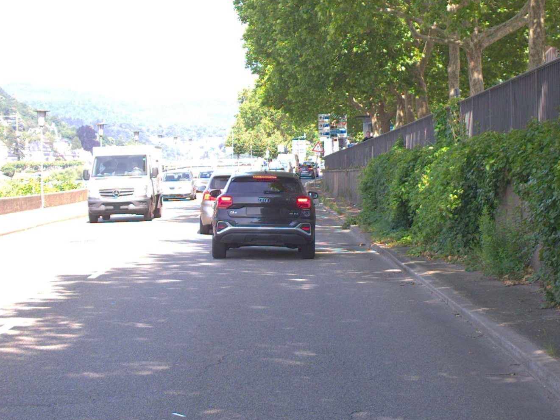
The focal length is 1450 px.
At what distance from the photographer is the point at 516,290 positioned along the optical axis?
16647 mm

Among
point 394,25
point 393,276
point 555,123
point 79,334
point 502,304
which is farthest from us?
point 394,25

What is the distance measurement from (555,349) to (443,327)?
2898 mm

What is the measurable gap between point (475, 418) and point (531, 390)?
1.35 m

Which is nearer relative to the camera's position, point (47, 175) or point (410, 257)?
point (410, 257)

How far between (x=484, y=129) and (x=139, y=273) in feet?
22.5

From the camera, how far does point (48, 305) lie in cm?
1622

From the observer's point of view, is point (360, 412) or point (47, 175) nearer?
point (360, 412)

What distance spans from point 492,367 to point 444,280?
23.7 ft

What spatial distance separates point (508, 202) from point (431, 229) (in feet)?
30.0

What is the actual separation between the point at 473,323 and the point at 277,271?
7686 millimetres

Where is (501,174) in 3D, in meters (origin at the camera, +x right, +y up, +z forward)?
(3.01, 0.47, 19.69)

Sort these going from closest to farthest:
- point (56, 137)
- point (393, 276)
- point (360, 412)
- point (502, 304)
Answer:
point (360, 412)
point (502, 304)
point (393, 276)
point (56, 137)

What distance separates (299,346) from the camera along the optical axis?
12552 millimetres

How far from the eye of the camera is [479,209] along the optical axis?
21.3 m

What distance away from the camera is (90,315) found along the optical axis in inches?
602

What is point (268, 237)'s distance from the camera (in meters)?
24.3

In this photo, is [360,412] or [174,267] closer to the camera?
[360,412]

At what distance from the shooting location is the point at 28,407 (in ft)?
30.7

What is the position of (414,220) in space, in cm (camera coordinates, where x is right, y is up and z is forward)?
(267, -21, 2887)

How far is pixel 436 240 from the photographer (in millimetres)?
26019

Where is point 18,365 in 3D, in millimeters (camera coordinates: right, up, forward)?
(-2026, -1199, 11244)

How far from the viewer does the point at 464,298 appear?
16.1m
